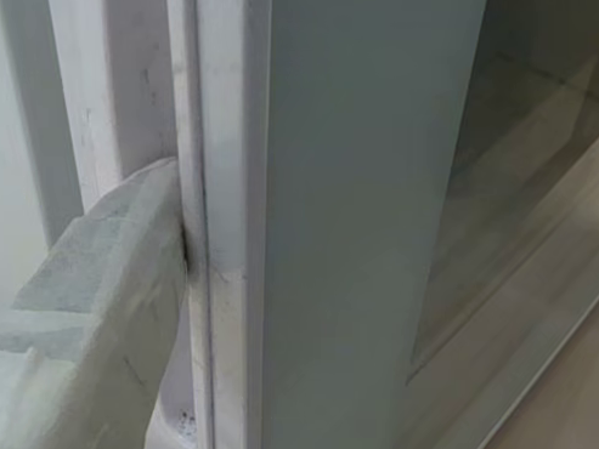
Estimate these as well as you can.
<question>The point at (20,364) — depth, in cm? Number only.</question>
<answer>10.5</answer>
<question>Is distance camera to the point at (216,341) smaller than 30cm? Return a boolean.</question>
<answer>True</answer>
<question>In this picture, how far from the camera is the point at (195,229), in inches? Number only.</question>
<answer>5.5</answer>
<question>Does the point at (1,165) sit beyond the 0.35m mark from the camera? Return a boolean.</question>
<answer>False</answer>
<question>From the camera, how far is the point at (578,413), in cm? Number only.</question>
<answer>40.1</answer>
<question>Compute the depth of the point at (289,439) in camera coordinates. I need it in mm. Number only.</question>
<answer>178</answer>
